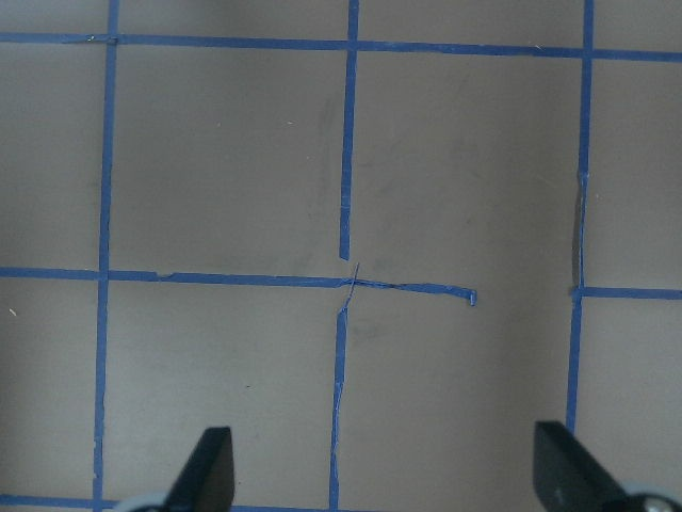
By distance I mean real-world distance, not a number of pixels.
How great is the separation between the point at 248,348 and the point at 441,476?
23.6cm

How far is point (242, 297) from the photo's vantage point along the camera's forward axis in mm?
502

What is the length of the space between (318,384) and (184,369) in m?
0.136

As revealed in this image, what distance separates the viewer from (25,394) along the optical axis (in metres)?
0.505

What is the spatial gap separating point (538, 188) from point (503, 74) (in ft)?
0.391

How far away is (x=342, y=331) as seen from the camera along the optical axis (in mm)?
502

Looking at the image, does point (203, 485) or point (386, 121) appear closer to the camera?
point (203, 485)

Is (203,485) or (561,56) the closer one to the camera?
(203,485)

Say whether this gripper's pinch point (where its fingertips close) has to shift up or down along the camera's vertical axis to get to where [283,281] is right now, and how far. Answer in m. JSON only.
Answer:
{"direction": "up", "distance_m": 0.034}

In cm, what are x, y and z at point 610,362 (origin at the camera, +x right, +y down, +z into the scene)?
(27.1, 10.6, 50.1)

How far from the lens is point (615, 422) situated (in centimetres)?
50.2

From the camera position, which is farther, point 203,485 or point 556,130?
point 556,130

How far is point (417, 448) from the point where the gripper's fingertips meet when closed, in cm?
37.6

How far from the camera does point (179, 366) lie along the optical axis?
0.504m

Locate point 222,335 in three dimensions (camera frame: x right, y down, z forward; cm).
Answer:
(-12.2, 7.9, 50.3)

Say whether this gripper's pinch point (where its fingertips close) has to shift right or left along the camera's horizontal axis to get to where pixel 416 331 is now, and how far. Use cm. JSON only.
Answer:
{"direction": "right", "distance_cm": 6.2}

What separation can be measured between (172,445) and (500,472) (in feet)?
1.104

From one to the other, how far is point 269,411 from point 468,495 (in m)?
0.221

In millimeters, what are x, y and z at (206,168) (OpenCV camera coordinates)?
(-137, -90, 498)

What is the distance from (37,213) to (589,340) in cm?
57.4

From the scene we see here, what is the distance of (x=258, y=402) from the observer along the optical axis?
1.655 ft

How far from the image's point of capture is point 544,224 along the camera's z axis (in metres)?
0.498

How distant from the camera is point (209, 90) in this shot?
49.6 centimetres

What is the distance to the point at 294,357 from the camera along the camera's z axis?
19.80 inches

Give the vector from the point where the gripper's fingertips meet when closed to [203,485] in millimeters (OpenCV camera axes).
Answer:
(-45, -4, -45)
